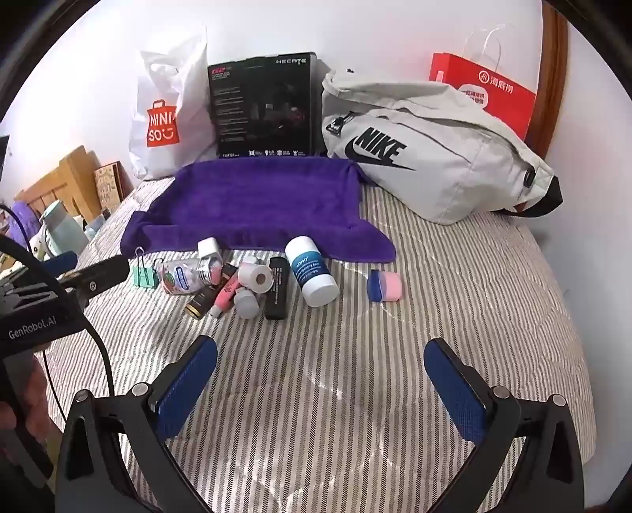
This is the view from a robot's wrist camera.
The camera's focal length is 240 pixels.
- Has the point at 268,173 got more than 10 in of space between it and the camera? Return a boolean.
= true
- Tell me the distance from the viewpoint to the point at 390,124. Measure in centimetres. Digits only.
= 33.1
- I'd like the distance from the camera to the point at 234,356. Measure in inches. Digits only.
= 8.4
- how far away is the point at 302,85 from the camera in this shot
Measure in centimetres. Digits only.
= 36.0
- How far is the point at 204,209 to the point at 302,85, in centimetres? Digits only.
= 29.1
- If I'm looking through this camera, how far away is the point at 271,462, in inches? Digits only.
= 5.9
